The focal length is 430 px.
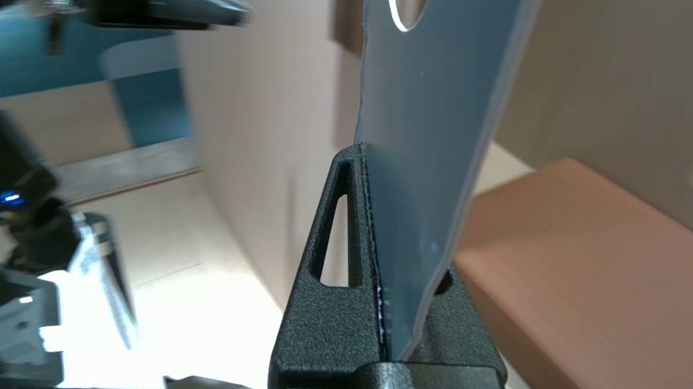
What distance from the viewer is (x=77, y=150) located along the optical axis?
5.233 feet

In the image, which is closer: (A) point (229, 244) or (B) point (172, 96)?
(A) point (229, 244)

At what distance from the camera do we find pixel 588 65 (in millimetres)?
828

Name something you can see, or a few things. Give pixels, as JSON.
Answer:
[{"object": "card", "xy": [442, 109]}]

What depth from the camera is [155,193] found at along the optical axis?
1448mm

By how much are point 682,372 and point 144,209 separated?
4.490 feet

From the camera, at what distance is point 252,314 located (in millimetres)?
1105

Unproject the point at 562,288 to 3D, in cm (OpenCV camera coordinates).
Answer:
(31.9, 14.0, 64.7)

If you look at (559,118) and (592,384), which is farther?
(559,118)

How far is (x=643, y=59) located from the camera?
2.459ft

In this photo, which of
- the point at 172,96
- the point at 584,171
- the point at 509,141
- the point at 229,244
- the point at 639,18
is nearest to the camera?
the point at 639,18

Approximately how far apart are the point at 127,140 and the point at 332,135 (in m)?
1.36

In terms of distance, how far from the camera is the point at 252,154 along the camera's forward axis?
3.072 ft

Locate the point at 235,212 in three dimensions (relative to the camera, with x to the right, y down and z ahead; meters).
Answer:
(-0.319, 0.053, 1.214)

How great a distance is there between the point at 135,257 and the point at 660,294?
1.22 metres

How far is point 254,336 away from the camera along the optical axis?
1063 millimetres

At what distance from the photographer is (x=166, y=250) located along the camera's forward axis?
1246mm

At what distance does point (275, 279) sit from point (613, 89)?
844 millimetres
